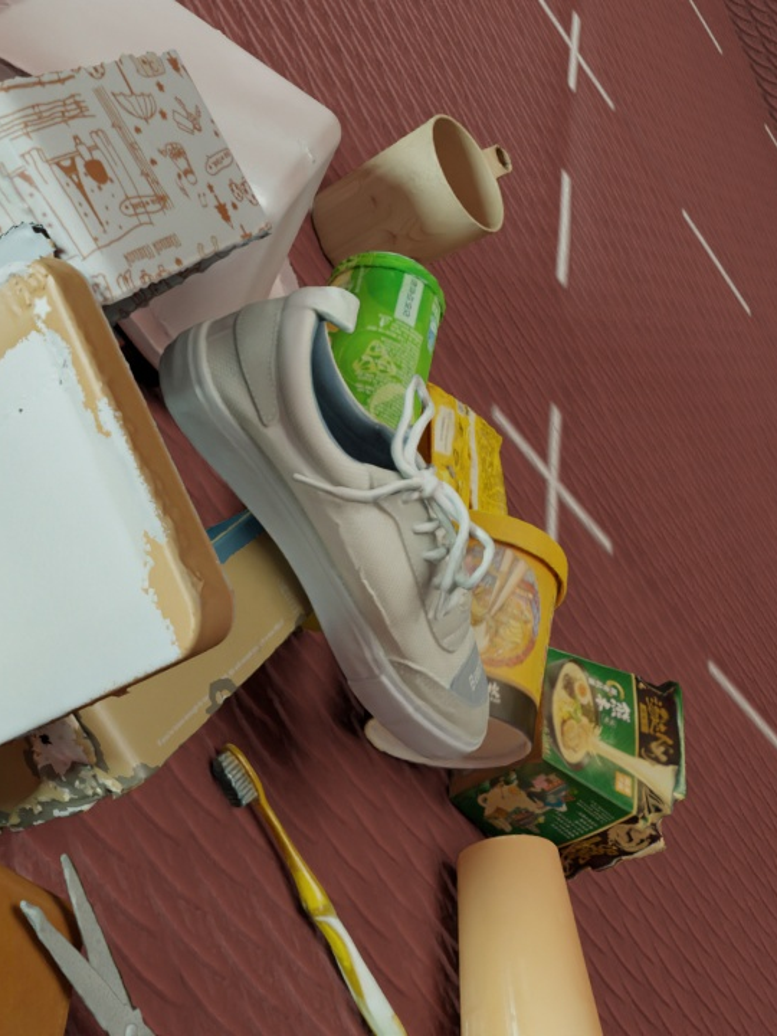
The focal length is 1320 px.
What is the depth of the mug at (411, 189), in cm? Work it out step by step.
Edge pixels: (331, 262), (503, 149)
True size across the view: about 14.1 cm
Apparent size = sqrt((503 - 331)^2 + (262 - 149)^2) = 206 px
Distance from the camera = focal length * true size / apparent size = 1320 * 14.1 / 206 = 90.3 cm
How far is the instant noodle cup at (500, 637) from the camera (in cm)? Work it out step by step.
Edge pixels: (545, 532), (426, 764)
True size across the view: about 14.7 cm
Apparent size = sqrt((545 - 426)^2 + (764 - 532)^2) = 261 px
Distance from the camera = focal length * true size / apparent size = 1320 * 14.7 / 261 = 74.3 cm
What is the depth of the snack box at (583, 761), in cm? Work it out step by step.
Edge pixels: (450, 779), (686, 779)
True size across the view: about 14.4 cm
Apparent size = 686 - 450 = 236 px
Distance from the camera = focal length * true size / apparent size = 1320 * 14.4 / 236 = 80.5 cm
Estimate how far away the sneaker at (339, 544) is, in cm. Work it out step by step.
Edge pixels: (214, 318), (476, 752)
True size across the view: about 22.6 cm
Apparent size = sqrt((476 - 214)^2 + (752 - 318)^2) = 507 px
Distance from the camera = focal length * true size / apparent size = 1320 * 22.6 / 507 = 58.8 cm
